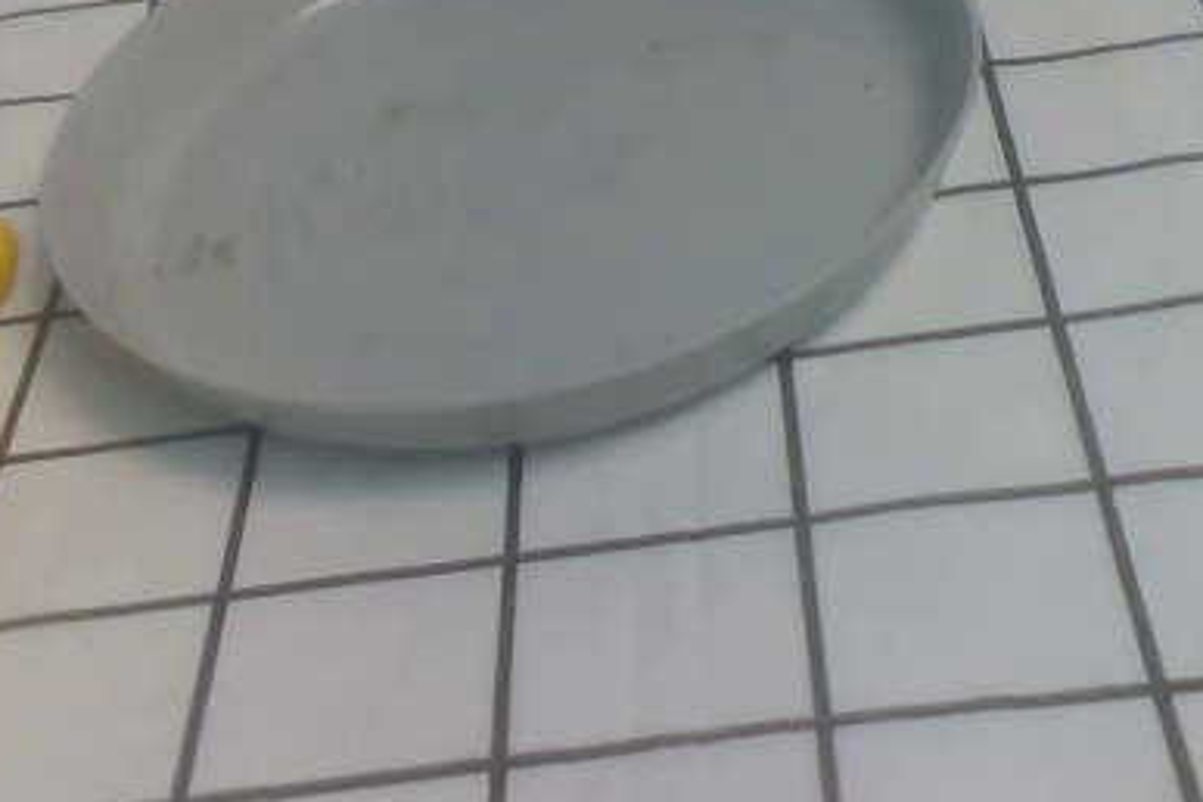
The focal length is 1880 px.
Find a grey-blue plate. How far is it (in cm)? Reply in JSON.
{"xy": [495, 132], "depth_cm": 40.1}
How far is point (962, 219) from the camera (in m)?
0.363
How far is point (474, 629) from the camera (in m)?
0.301
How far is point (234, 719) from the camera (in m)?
0.294
